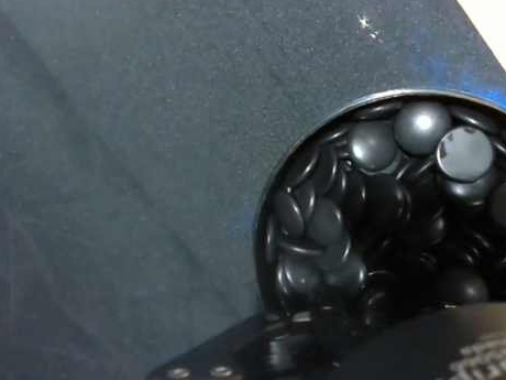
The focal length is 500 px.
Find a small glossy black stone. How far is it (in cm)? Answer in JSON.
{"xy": [287, 210], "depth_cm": 20.6}
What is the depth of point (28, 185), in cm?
27.0
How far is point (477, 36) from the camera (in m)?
0.23
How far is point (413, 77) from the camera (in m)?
0.23
